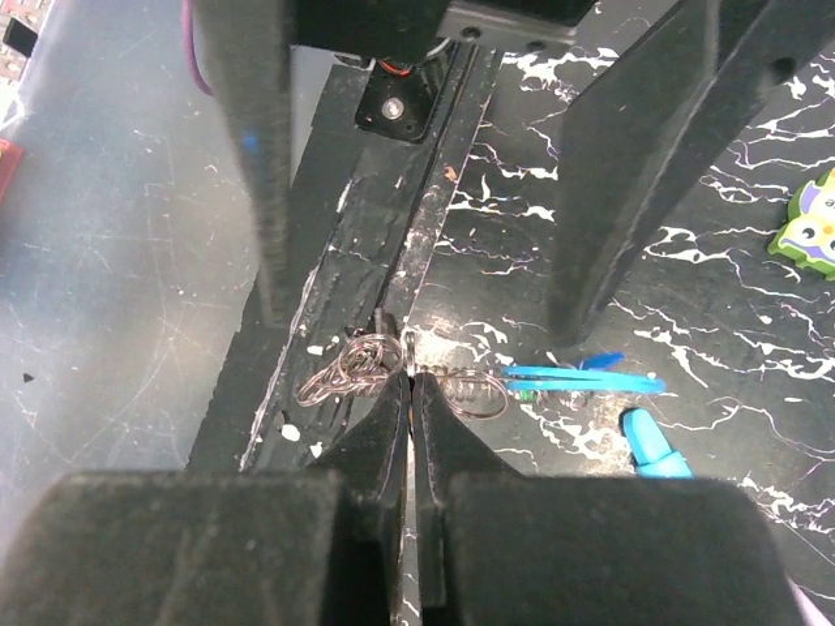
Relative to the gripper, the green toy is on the right.
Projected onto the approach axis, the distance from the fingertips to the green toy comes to 192 mm.
